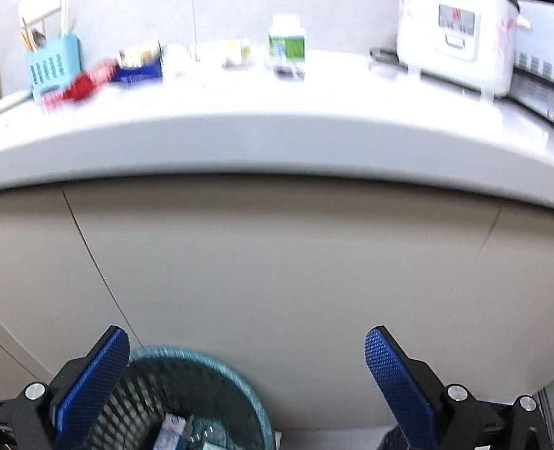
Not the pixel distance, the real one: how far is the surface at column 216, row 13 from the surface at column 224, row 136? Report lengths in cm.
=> 57.0 centimeters
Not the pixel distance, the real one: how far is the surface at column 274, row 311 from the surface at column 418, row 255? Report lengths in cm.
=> 15.0 centimeters
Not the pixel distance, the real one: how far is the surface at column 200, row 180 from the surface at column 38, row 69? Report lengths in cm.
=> 73.2 centimeters
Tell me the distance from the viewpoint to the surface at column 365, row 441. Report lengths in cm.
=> 60.6 centimeters
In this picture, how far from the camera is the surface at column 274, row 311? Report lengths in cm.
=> 28.7 centimeters
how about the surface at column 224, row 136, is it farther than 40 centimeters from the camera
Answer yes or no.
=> no
